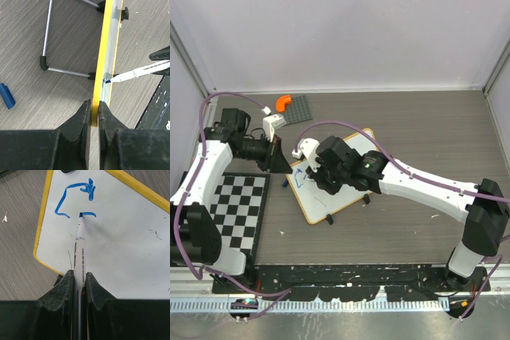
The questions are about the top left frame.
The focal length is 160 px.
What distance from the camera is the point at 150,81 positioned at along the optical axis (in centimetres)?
41.8

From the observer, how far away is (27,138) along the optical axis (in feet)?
0.113

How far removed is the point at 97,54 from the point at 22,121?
0.193 meters

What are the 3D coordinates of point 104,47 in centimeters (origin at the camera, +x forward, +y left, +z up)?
(13.1, -1.6, 3.0)

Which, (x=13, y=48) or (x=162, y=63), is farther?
(x=13, y=48)

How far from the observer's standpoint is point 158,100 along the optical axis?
0.433m

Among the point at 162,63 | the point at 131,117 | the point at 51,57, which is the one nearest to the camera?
the point at 162,63

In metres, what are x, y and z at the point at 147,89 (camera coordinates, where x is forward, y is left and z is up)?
(0.414, -0.164, -0.011)

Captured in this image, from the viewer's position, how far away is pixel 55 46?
30.2 cm

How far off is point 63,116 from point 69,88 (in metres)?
0.055

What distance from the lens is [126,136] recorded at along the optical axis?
0.109 ft

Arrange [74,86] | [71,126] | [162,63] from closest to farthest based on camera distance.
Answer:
[71,126]
[162,63]
[74,86]

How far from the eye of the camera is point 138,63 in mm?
396

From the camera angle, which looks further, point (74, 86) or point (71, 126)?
point (74, 86)

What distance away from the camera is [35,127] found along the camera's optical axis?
0.293m

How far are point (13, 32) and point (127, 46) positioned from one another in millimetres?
243

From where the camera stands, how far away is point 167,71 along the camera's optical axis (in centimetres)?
17.4

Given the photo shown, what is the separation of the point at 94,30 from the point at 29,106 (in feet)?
0.650

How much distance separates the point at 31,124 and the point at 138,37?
0.313m

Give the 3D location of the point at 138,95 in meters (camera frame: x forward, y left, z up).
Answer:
(0.401, -0.137, -0.027)

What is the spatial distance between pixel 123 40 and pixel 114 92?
12.4 cm

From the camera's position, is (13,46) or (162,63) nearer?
(162,63)

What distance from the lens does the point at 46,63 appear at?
295mm
